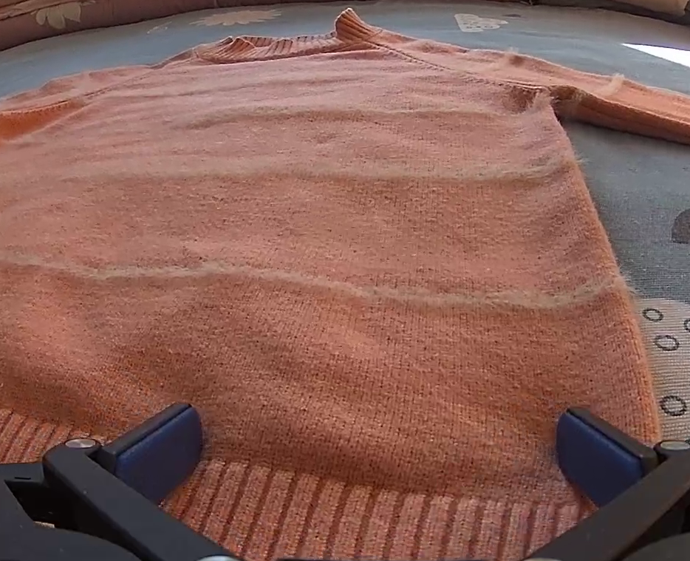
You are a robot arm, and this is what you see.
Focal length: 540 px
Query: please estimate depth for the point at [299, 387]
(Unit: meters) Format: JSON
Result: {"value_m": 0.160}
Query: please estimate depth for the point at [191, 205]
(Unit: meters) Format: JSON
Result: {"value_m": 0.259}
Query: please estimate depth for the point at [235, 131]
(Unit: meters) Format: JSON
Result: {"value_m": 0.336}
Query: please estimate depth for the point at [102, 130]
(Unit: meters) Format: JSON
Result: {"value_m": 0.382}
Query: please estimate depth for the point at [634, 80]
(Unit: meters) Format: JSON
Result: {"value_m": 0.439}
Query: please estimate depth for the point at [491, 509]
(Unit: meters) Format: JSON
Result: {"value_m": 0.126}
